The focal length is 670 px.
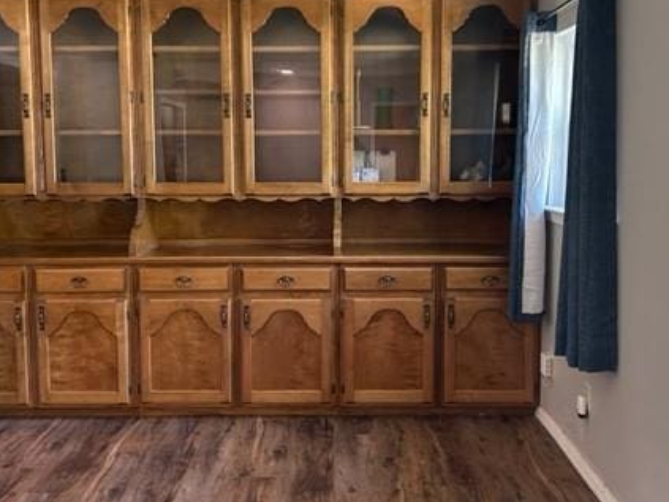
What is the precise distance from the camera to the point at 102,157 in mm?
3652

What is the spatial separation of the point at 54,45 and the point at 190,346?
1.78 m

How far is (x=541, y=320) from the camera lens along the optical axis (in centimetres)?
348

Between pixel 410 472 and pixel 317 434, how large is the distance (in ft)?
1.93

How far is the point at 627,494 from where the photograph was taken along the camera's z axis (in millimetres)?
2575

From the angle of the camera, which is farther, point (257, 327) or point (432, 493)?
point (257, 327)

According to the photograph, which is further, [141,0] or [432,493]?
[141,0]

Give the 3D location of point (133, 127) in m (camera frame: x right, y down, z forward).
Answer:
(-1.09, -0.67, 3.59)

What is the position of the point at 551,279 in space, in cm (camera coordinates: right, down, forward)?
(107, 14, 336)

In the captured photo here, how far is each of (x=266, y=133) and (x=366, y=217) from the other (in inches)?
31.7

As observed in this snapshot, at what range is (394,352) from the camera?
362 cm

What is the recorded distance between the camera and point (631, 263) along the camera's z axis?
2472 millimetres

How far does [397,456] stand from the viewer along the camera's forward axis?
321 centimetres

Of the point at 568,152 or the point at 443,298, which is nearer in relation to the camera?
the point at 568,152

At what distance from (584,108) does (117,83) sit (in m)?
2.41

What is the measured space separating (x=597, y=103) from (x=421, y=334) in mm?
1561

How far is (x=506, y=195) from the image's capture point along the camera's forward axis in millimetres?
3651

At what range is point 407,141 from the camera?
366 centimetres

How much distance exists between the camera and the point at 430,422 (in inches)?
142

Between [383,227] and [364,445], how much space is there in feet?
4.24

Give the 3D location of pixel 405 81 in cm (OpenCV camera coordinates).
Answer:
(39, -92, 362)
